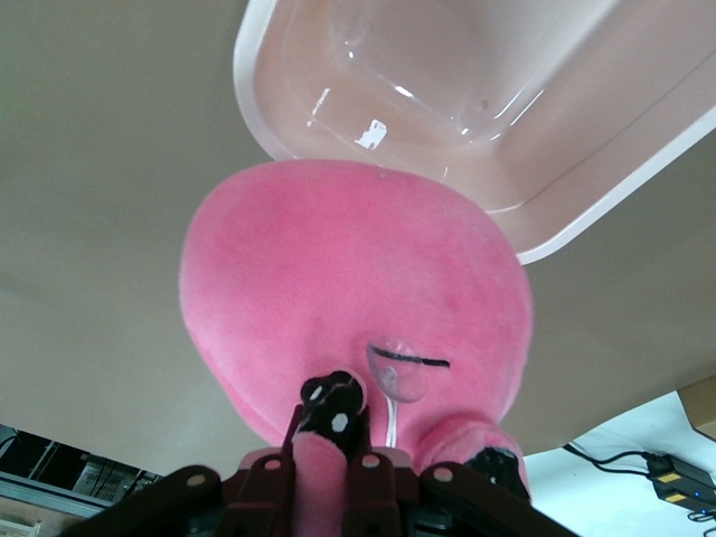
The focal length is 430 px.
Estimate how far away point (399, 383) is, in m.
0.17
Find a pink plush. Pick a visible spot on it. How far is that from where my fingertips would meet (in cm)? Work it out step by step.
Where the fingertips would meet: pixel (332, 427), depth ~ 16.4 cm
Pink plush: pixel (314, 260), depth ~ 19.3 cm
Ahead = object depth - fingertip depth = 19.3 - 16.4 = 2.9 cm
Right of the fingertips ~ -0.9 cm
Down from the fingertips ~ -6.4 cm
Distance = sqrt(ahead**2 + right**2 + down**2) = sqrt(2.9**2 + (-0.9)**2 + (-6.4)**2) = 7.1 cm
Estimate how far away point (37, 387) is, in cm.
81.5
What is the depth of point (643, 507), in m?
0.86
